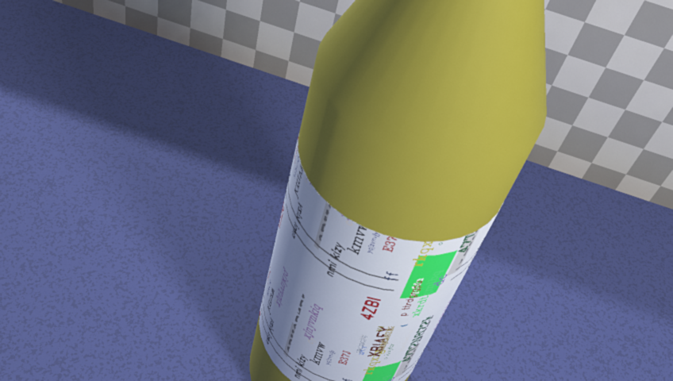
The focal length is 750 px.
(1) how far away is the spot at (524, 31) from the camera in this shot
Use a full sentence.
Solution: From where the picture was taken, the spot at (524, 31) is about 0.206 m away.
(2) Tell me which of the spot at (399, 278) and the spot at (590, 18) sits nearer to the lens. Use a full sentence.
Solution: The nearer to the camera, of the spot at (399, 278) and the spot at (590, 18), is the spot at (399, 278).
(3) So how far away from us is the spot at (578, 59) in this picture? Use a full sentence.
Solution: The estimated depth of the spot at (578, 59) from the camera is 0.484 m.
